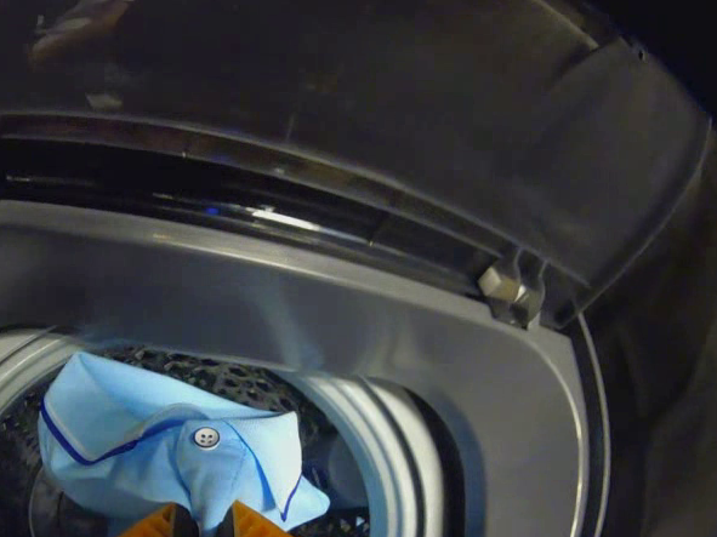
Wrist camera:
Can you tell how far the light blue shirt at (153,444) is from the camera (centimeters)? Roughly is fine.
12 cm
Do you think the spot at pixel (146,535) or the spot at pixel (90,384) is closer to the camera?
the spot at pixel (146,535)
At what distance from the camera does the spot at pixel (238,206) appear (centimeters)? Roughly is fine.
15 cm
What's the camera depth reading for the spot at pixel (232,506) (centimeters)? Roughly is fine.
11 cm
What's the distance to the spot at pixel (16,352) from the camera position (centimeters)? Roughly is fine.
12 cm
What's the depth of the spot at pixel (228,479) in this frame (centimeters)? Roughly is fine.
12 cm
